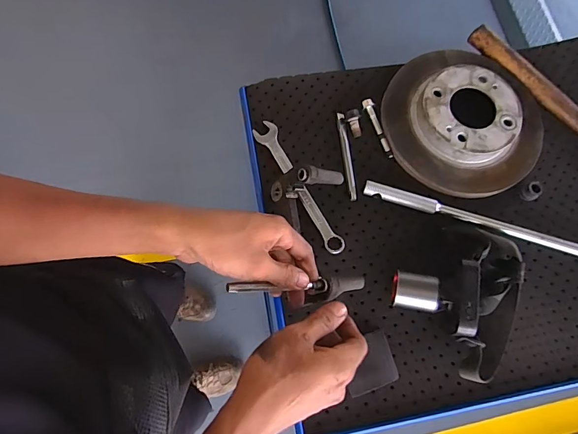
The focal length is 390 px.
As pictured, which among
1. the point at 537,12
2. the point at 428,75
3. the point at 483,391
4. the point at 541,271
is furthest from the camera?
the point at 537,12

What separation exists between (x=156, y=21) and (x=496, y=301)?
222.1 cm

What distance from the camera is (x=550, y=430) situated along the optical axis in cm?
134.2

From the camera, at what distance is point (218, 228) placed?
1.135ft

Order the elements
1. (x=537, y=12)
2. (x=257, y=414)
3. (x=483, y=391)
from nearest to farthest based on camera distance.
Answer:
1. (x=257, y=414)
2. (x=483, y=391)
3. (x=537, y=12)

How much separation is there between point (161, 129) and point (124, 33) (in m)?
0.53

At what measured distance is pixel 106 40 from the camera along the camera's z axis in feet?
6.93

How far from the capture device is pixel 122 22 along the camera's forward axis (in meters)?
2.09

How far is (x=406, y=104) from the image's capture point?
554 mm

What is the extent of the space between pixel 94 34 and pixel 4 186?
2169 mm

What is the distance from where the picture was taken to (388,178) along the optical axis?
53.4 cm

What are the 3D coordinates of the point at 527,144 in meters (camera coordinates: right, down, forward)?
(0.334, -0.102, 0.545)

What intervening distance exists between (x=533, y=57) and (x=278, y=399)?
2.061 ft

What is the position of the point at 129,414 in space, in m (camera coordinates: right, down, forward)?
(-0.165, 0.203, 0.402)

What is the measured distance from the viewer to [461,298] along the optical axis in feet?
1.42

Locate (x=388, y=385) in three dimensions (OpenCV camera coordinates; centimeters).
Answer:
(11.7, 19.7, 45.5)

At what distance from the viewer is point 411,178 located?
1.748ft

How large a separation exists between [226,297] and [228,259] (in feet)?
3.77

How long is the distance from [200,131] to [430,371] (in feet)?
6.62

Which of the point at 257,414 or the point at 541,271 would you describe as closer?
the point at 257,414

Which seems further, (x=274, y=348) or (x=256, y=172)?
(x=256, y=172)

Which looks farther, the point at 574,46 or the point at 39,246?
the point at 574,46

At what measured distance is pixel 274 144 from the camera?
538 millimetres
